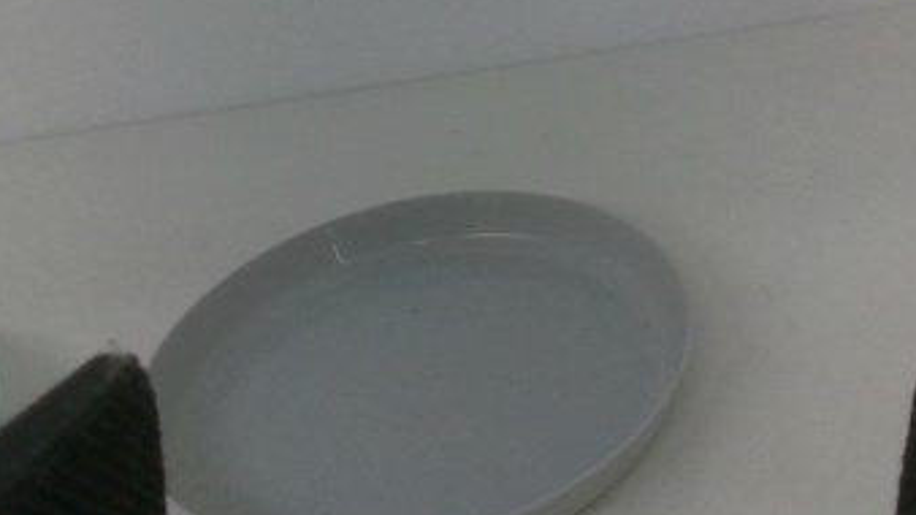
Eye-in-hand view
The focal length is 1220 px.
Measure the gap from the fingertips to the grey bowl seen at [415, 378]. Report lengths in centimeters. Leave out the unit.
30.7
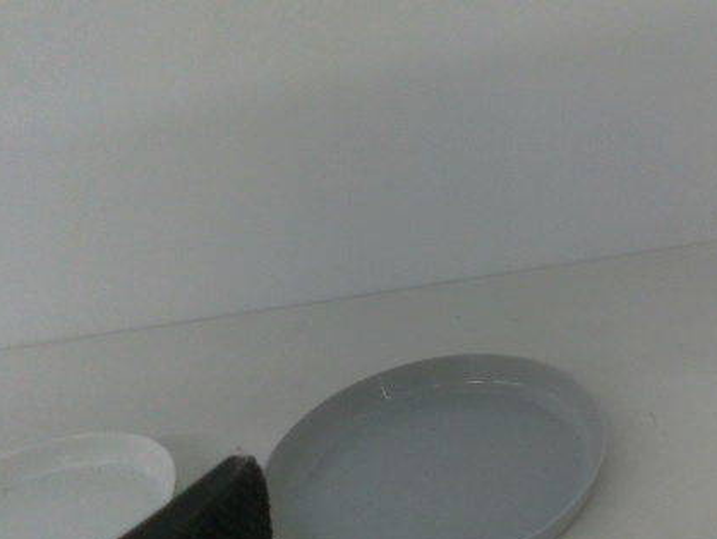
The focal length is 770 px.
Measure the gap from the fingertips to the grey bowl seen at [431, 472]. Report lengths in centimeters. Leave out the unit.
30.6
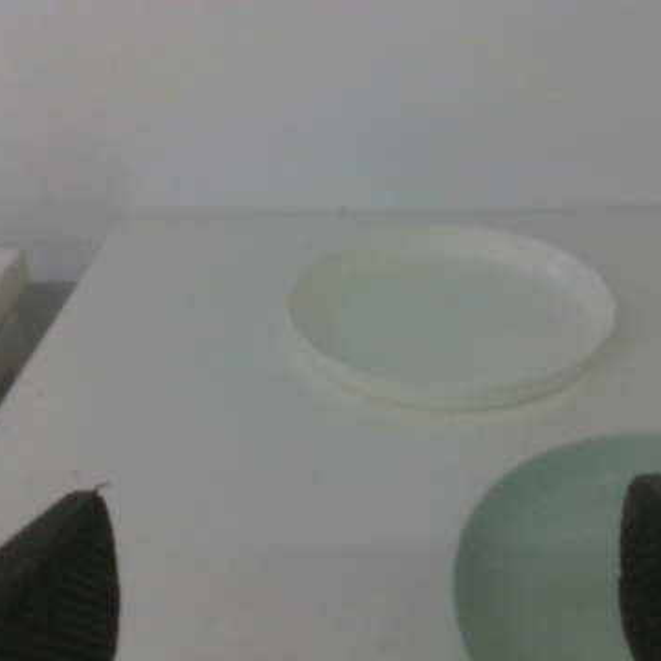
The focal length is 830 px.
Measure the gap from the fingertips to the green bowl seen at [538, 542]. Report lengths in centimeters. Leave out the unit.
24.1
